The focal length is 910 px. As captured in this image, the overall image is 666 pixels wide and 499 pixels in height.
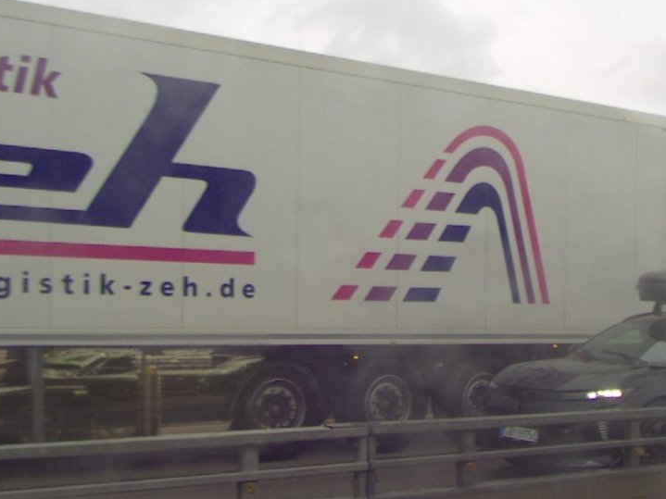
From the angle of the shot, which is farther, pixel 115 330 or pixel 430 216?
pixel 430 216

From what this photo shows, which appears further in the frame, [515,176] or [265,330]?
[515,176]

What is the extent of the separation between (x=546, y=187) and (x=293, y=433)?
6.75 m

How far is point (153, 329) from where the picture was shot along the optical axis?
8.50m

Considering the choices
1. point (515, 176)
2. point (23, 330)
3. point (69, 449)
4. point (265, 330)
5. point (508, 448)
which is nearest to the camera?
point (69, 449)

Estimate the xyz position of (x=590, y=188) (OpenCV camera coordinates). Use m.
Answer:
(3.20, -0.73, 11.25)

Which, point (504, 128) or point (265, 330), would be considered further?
point (504, 128)

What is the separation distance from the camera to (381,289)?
9852 mm

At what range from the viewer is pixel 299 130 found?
9.25 metres

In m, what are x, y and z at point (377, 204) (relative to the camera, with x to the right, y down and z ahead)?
(0.49, -0.46, 9.76)

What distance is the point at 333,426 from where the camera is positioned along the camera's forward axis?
5.19m

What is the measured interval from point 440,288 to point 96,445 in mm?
6014

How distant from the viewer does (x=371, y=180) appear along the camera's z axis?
9.74 meters

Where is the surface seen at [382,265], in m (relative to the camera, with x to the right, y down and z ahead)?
(0.54, 0.16, 9.88)

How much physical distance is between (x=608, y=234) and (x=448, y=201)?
2.55 m

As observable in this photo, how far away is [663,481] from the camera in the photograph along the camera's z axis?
256 inches

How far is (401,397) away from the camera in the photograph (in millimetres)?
9856

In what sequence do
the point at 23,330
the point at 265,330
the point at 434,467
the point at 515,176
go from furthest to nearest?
the point at 515,176, the point at 434,467, the point at 265,330, the point at 23,330

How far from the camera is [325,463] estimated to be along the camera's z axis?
5.21 meters

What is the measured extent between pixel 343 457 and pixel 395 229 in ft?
15.9

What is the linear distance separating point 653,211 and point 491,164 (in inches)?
108

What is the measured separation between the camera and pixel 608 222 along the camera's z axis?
11.4m

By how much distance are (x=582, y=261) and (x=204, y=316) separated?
4.99m
